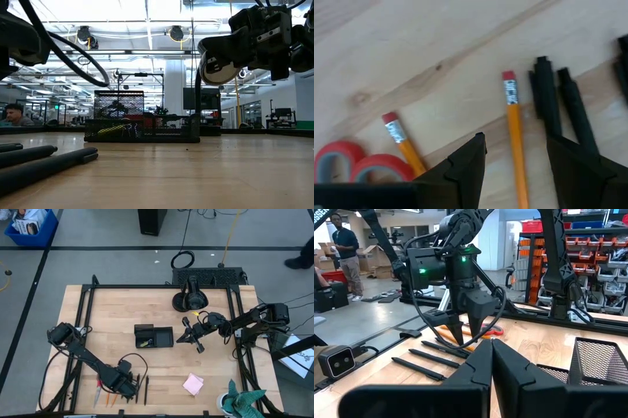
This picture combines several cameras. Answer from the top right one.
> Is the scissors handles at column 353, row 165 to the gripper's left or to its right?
Left
